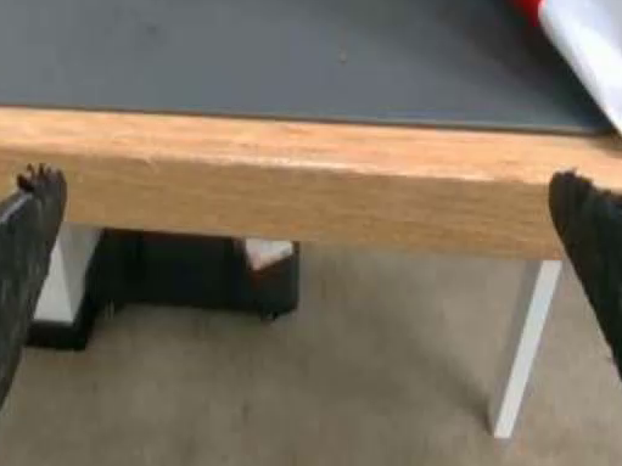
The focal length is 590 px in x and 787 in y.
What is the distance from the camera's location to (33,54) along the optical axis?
0.234 meters

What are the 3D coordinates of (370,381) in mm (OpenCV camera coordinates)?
(117, 222, 1215)

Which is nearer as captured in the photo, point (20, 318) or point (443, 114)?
point (20, 318)

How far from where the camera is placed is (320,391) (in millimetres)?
1192

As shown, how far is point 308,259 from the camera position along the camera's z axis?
1426 millimetres

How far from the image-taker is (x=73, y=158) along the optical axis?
0.198 m

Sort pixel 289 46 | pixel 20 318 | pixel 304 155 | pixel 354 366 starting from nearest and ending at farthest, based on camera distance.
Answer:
pixel 20 318 < pixel 304 155 < pixel 289 46 < pixel 354 366

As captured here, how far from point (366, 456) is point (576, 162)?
0.960 m

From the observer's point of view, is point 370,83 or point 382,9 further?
point 382,9

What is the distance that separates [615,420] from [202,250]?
87.2 cm

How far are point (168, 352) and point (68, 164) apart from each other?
3.521 feet

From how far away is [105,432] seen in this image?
3.671 ft

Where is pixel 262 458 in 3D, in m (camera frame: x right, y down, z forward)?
(-0.092, 0.310, 1.103)

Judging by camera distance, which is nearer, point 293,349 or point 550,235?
point 550,235

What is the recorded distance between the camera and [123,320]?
4.194 ft

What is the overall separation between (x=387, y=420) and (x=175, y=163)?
1.019 m

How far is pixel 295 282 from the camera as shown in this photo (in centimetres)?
131.2

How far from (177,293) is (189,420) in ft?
0.734

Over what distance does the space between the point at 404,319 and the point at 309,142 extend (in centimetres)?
115.2

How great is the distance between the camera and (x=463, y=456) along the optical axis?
111.7 cm

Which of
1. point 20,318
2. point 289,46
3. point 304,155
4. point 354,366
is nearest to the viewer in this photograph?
point 20,318

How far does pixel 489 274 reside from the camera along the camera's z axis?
1.442 m

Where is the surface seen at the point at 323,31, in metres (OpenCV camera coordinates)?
(0.005, -0.067, 0.259)
